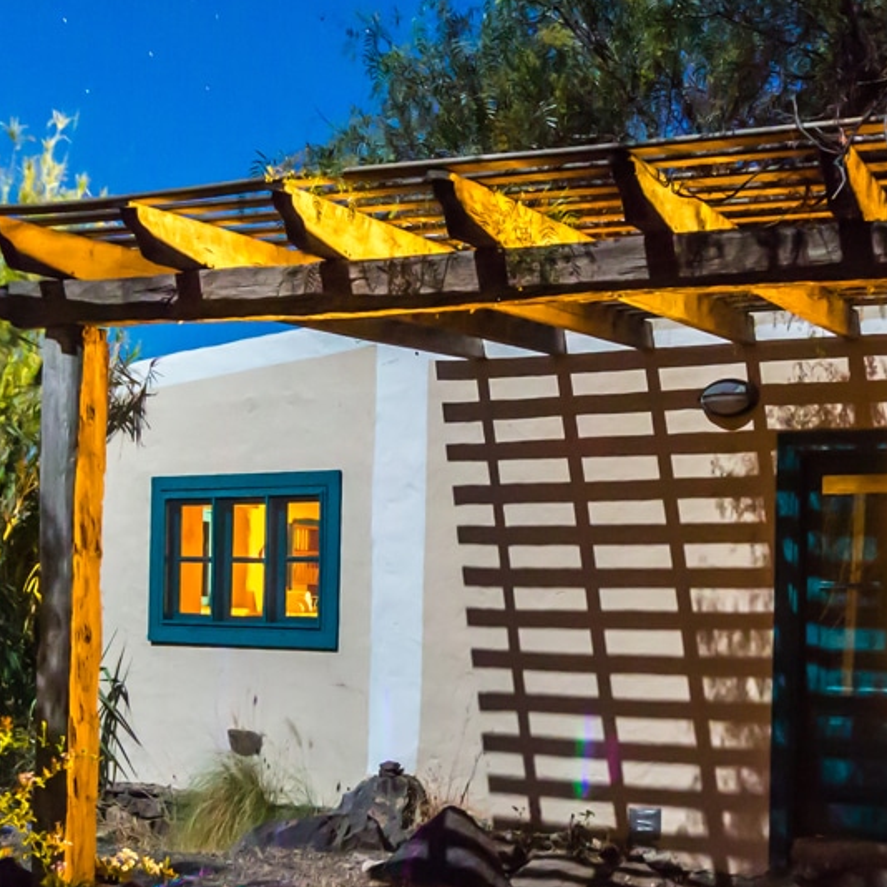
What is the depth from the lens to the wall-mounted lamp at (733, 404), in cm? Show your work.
Edges: (699, 404), (759, 404)
Physical span across the line of sight ≈ 27.7 cm
Span in the image = 759 − 699 = 60 px
Focal length ≈ 1370 px
Depth = focal length × physical span / span in the image = 1370 × 27.7 / 60 = 632.5 cm
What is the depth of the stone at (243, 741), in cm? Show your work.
Edges: (228, 742), (263, 742)
Physical span across the line of sight ≈ 20.3 cm
Span in the image = 263 − 228 = 35 px
Depth = focal length × physical span / span in the image = 1370 × 20.3 / 35 = 794.6 cm
